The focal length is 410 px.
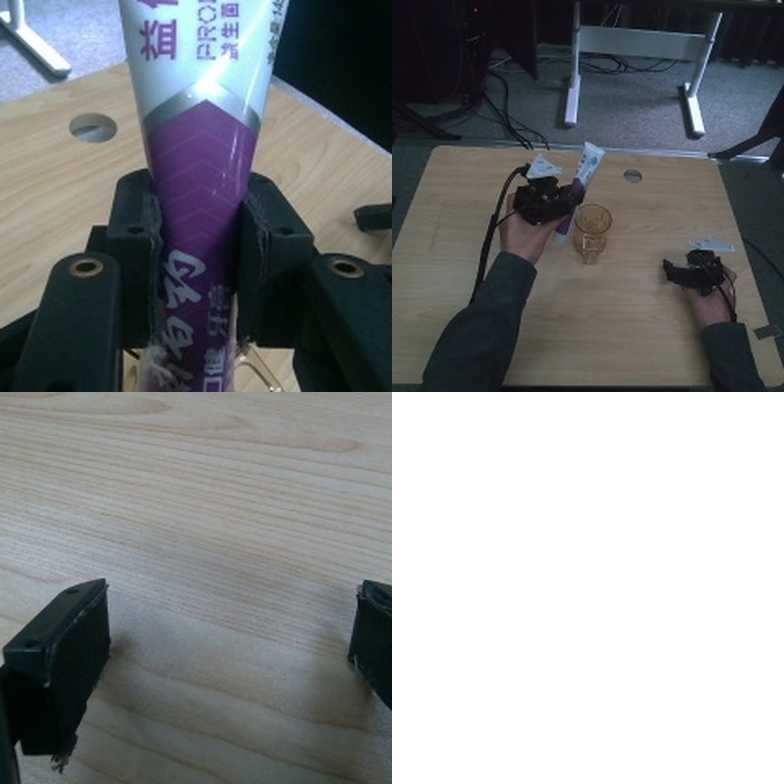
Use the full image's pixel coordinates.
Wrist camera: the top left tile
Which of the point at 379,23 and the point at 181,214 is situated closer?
the point at 181,214

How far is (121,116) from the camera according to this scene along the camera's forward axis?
43.8 centimetres

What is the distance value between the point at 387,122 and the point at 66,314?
132.2 cm

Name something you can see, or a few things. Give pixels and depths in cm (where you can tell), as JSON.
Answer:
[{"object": "glass mug", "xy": [260, 383]}, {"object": "toothpaste tube", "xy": [197, 192], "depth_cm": 8.5}]

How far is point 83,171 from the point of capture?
14.69 inches

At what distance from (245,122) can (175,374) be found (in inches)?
2.26

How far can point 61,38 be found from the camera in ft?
5.406

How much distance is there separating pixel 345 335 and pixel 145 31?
0.197 ft

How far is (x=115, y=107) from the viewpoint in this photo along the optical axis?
44.6 centimetres

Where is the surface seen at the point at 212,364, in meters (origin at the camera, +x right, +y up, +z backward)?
(0.004, -0.038, -0.092)

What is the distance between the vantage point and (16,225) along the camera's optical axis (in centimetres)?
31.7

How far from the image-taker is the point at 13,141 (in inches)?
14.95

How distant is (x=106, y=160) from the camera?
0.388 meters

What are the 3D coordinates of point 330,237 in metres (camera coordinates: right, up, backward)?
(0.121, -0.037, -0.385)

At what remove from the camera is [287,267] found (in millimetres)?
78

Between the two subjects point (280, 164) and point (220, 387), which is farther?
point (280, 164)

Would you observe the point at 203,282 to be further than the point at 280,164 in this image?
No

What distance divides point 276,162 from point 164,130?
1.217ft
